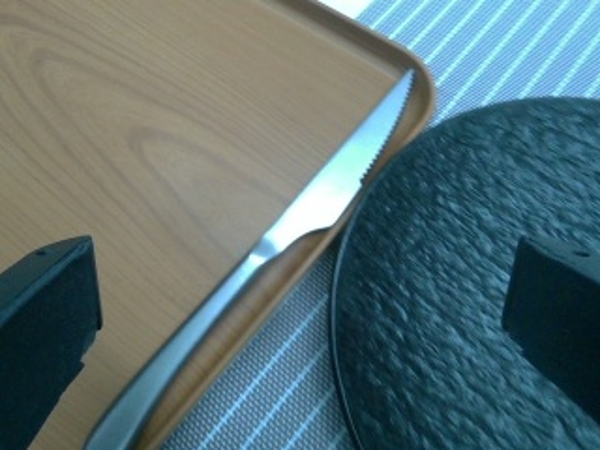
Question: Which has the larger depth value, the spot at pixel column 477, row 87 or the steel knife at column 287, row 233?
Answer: The spot at pixel column 477, row 87.

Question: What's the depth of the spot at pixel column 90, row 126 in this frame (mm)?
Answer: 208 millimeters.

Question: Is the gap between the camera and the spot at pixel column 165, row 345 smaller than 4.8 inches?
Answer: No.

